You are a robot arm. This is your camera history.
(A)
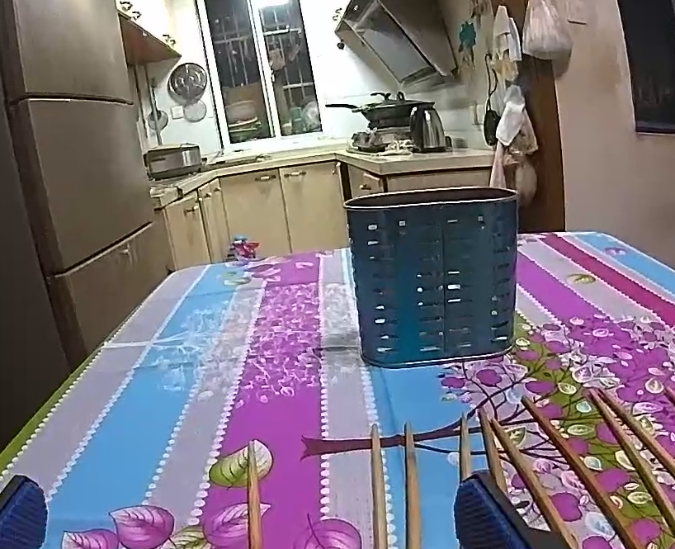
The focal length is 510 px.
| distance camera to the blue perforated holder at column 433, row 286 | 0.43 m |
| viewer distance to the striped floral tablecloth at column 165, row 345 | 0.54 m |
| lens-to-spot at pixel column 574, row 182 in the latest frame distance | 1.59 m |
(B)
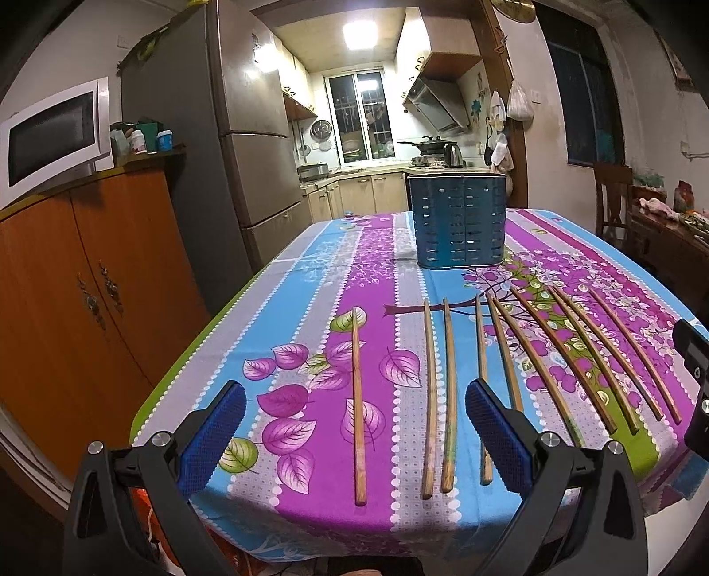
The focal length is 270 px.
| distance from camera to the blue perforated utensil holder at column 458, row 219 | 0.36 m |
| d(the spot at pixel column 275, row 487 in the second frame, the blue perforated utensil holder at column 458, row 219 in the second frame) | 0.38 m |
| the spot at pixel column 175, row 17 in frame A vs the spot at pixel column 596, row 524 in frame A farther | The spot at pixel column 175, row 17 in frame A |
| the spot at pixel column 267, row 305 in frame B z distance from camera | 0.39 m |
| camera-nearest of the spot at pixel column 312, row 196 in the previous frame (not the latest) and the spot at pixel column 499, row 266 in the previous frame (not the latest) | The spot at pixel column 499, row 266 in the previous frame (not the latest) |
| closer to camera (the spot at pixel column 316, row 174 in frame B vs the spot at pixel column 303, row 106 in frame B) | The spot at pixel column 303, row 106 in frame B |
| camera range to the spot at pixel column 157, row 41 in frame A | 2.66 m |
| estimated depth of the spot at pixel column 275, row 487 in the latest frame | 0.15 m |
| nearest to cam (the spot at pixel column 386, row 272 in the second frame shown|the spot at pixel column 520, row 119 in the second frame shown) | The spot at pixel column 386, row 272 in the second frame shown |
